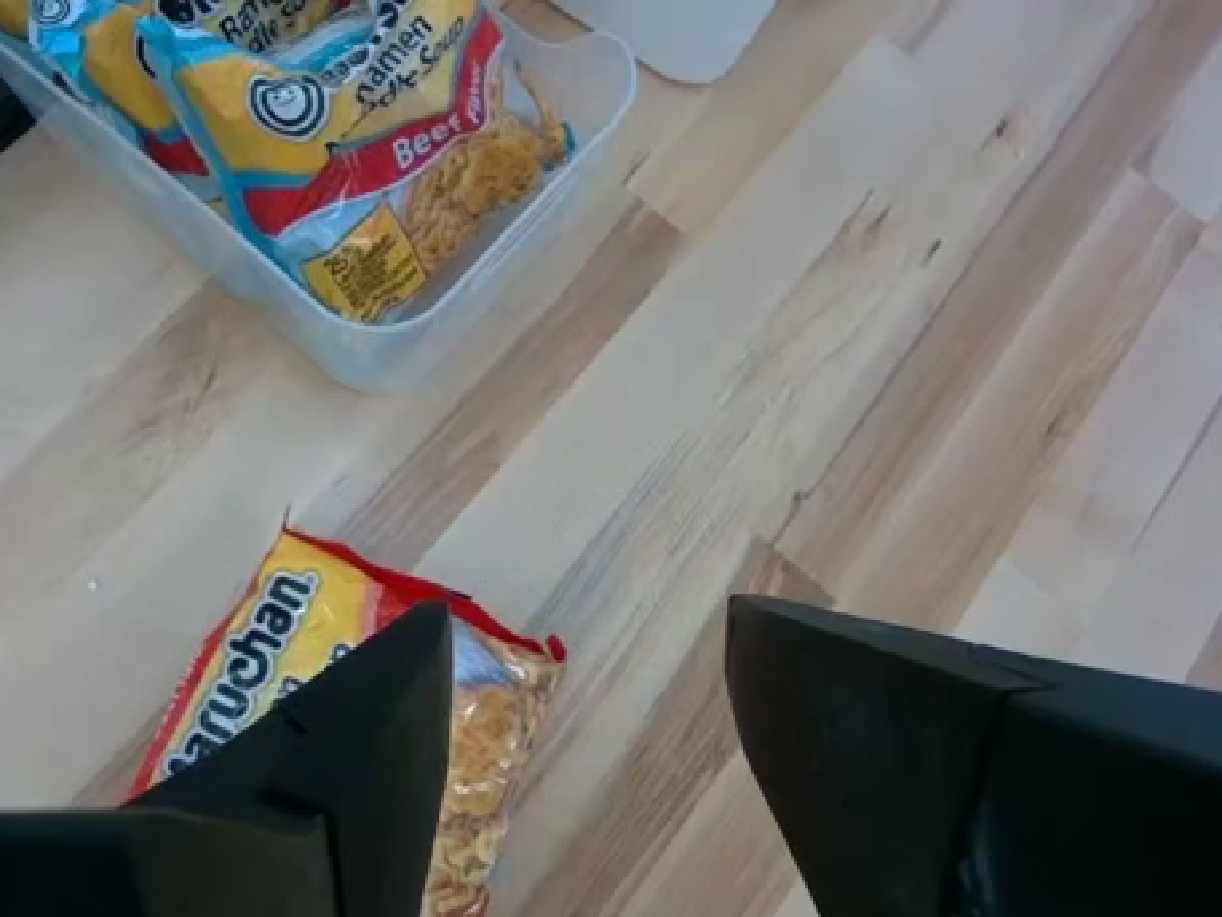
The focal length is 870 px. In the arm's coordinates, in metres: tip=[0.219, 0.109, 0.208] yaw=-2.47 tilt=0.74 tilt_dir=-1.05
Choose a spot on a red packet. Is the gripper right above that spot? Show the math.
Red packet: pixel (482, 728)
Going straight down, the gripper lands at: (469, 761)
Gap right in the image ~ 0.004 m
Gap up in the image ~ 0.010 m
Image right, in the arm's axes = (cos(yaw), sin(yaw)) = (cos(-2.47), sin(-2.47)) = (-0.783, -0.622)
Image up, in the arm's axes = (-sin(yaw), cos(yaw)) = (0.622, -0.783)
Move = gap right * image right + gap up * image up = 0.004 * (-0.783, -0.622) + 0.010 * (0.622, -0.783) = (0.003, -0.010) m
Goal = tip + move = (0.219, 0.109) + (0.003, -0.010) = (0.222, 0.099) m
Distance to move = sqrt(0.003**2 + (-0.010)**2) = 0.010 m
Lined up (within 0.02 m)? 0.010 < 0.02, so yes
